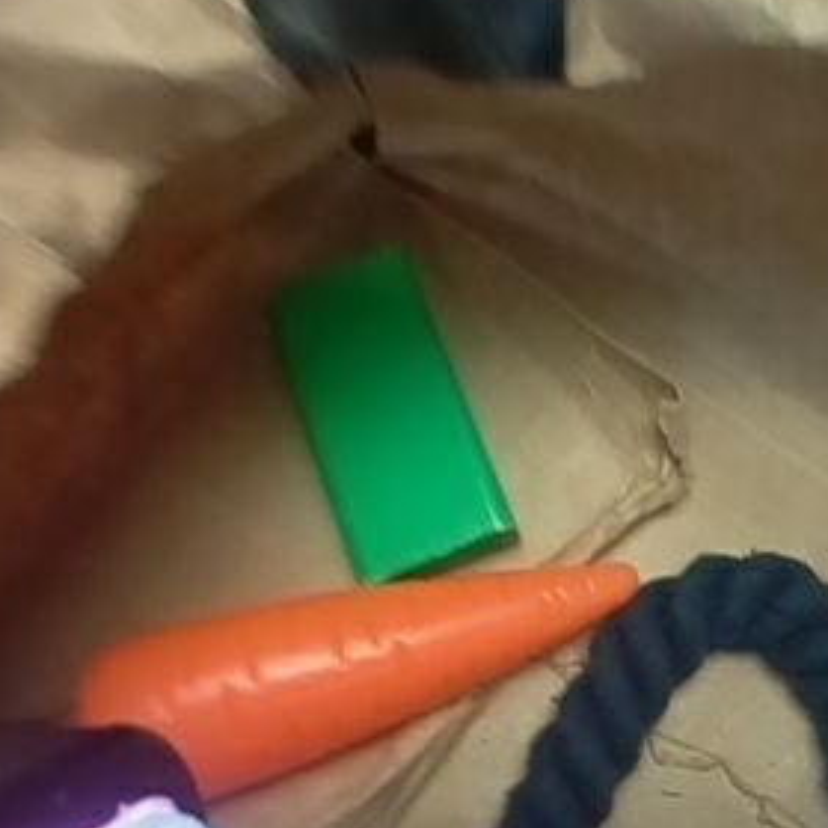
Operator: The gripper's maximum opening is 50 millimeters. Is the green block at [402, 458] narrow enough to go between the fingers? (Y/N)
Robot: Y
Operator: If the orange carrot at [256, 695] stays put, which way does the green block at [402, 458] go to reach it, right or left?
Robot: Left
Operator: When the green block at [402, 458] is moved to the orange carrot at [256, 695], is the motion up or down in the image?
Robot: Down
